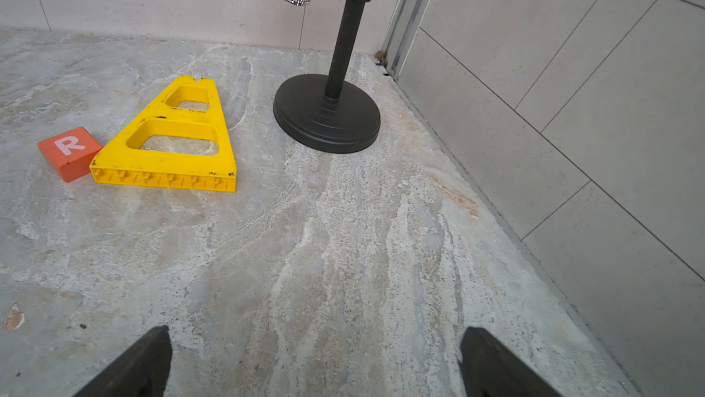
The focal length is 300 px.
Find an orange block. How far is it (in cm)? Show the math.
Pixel: (70, 151)
Opposite edges: (63, 133), (84, 174)
Size in pixels = sqrt((84 - 63)**2 + (174 - 133)**2) = 46 px
True size ~ 3.5 cm
Depth = focal length * true size / size in pixels = 300 * 3.5 / 46 = 22.8 cm
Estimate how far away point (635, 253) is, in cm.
22.4
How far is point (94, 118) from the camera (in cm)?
26.5
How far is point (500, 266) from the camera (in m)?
0.251
